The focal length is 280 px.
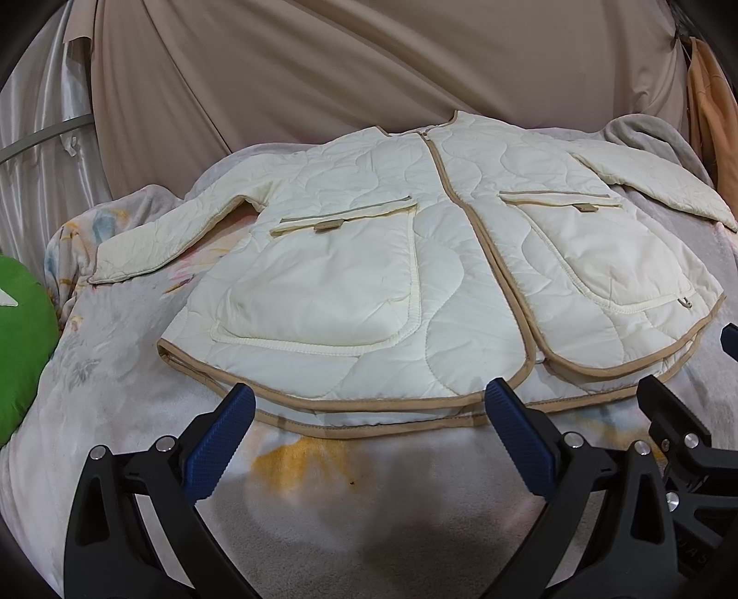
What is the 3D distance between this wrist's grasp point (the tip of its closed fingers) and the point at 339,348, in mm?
34

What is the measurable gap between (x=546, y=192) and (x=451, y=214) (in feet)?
0.45

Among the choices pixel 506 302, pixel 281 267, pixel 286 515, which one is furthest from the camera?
pixel 281 267

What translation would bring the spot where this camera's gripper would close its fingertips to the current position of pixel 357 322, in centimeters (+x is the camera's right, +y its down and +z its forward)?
(-0.6, -2.2, 3.3)

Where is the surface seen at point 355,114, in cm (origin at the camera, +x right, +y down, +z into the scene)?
(-2.5, -38.6, 49.8)

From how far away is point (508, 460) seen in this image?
10.6cm

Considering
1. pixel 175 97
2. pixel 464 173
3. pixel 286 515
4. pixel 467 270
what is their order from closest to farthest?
pixel 286 515
pixel 467 270
pixel 464 173
pixel 175 97

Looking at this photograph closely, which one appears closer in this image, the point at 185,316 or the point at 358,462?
the point at 358,462

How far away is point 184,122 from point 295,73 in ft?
0.96

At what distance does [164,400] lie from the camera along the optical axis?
0.17 m

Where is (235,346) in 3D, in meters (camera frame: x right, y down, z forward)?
(-0.088, 0.031, 0.173)

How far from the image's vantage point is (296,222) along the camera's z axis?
0.955ft

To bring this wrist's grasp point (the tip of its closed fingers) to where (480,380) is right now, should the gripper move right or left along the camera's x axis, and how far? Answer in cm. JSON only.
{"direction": "right", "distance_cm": 5.4}

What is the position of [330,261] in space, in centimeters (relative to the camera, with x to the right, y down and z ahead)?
(-2.9, -2.9, 21.5)

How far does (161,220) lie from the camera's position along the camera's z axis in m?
0.43

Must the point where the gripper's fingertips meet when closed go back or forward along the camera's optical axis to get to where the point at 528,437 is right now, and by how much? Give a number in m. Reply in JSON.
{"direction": "back", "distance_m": 0.059}

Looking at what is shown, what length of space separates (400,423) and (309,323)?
0.08 m

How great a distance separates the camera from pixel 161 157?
51.6 centimetres

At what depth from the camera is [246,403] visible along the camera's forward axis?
0.337ft

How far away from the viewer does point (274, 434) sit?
14.2 cm

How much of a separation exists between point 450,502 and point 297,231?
10.19 inches

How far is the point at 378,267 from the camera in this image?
19.7cm

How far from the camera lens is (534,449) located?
0.07 m

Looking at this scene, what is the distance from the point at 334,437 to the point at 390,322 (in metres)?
0.07

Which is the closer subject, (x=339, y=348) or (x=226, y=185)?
(x=339, y=348)

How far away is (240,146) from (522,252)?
633 mm

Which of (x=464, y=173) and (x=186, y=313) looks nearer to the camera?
(x=186, y=313)
